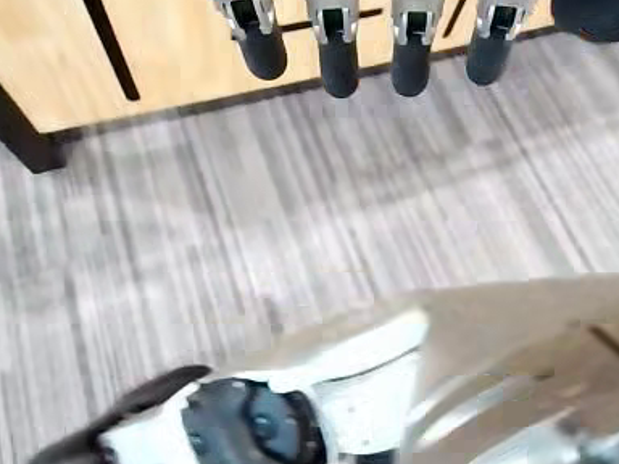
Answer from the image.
Which of the point at (614, 265) and the point at (444, 422) is at the greater distance from the camera? Answer in a sentence. -> It would be the point at (614, 265).
Depth estimate for the point at (141, 311), please. Tell me briefly. -> Approximately 24.7 inches.
What distance is the point at (361, 208) from the camera at? Tell me briefly. -> Looks like 26.6 inches.
